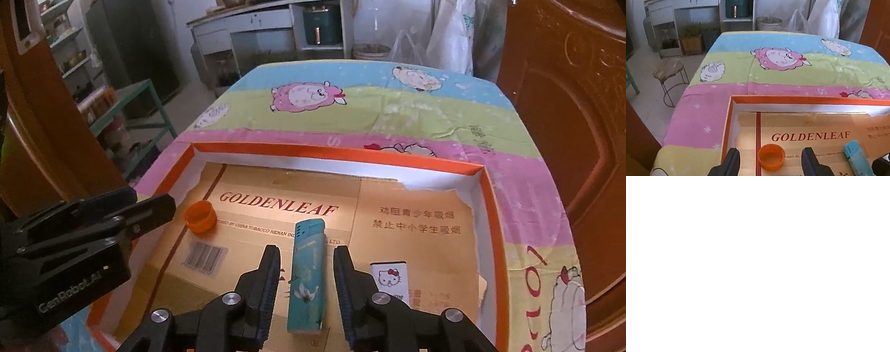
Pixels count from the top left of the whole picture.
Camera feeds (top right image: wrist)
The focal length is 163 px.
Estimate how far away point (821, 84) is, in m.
0.298
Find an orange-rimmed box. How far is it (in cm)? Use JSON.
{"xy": [813, 99], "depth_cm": 22.4}
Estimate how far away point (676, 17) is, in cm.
128.1
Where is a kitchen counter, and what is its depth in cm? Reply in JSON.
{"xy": [704, 1], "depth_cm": 116.6}
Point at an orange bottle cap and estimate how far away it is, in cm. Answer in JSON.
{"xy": [771, 157], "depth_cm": 18.3}
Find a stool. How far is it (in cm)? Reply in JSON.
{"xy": [669, 72], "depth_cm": 93.6}
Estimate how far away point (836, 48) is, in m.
0.428
